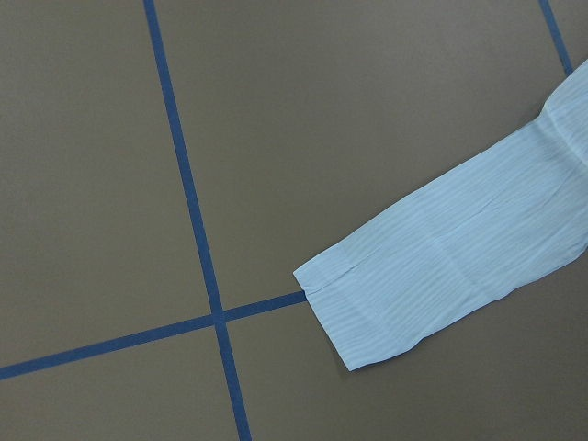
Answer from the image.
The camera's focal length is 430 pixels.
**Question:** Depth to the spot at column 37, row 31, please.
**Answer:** 16.0 inches, roughly.

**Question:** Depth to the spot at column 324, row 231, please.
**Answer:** 15.4 inches, roughly.

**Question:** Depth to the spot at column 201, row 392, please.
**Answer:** 14.3 inches, roughly.

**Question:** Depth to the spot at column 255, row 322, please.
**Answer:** 14.8 inches, roughly.

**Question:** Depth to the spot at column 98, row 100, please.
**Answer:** 15.7 inches, roughly.

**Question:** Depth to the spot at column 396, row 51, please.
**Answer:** 16.7 inches, roughly.

